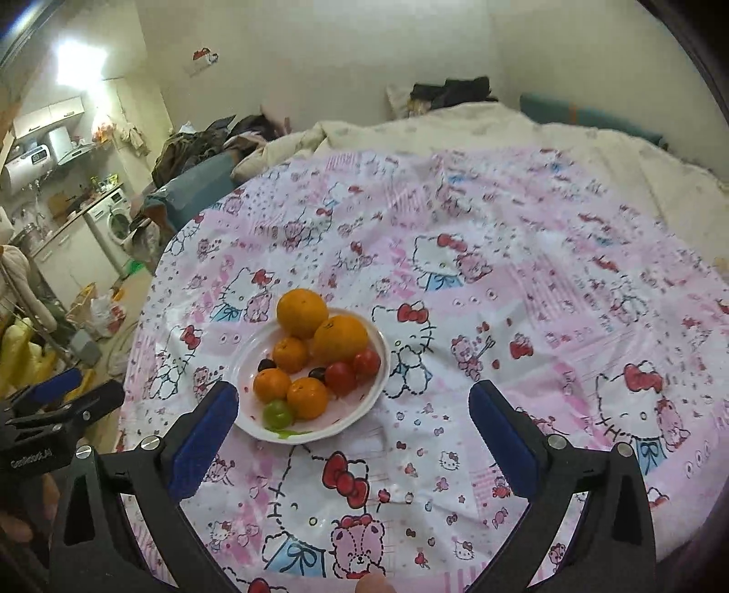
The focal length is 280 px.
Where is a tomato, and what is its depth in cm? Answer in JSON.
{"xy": [340, 377], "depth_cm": 28.2}
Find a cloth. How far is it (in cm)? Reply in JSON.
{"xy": [510, 268], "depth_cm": 32.7}
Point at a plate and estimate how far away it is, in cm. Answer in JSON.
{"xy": [342, 413], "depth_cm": 26.8}
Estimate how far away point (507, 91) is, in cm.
105.3
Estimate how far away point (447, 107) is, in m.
1.124
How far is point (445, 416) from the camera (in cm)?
24.3
